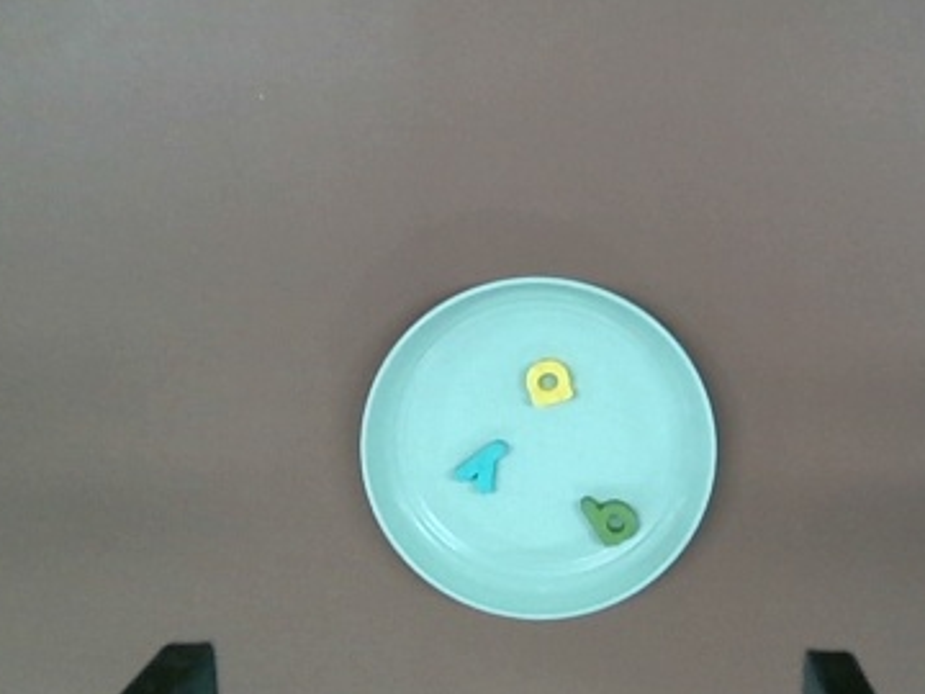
How much farther forward along the gripper's pointing direction is the green plate at pixel [528, 559] than the fingertips?
=> 16.1 in
